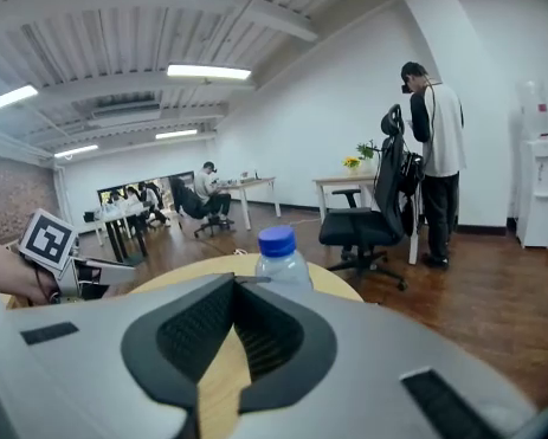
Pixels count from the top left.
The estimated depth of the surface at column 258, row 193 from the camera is 15.0 ft.
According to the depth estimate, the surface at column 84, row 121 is 6.9 ft from the camera.
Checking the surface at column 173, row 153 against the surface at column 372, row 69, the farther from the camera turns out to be the surface at column 173, row 153.
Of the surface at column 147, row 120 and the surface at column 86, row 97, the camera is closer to the surface at column 86, row 97.
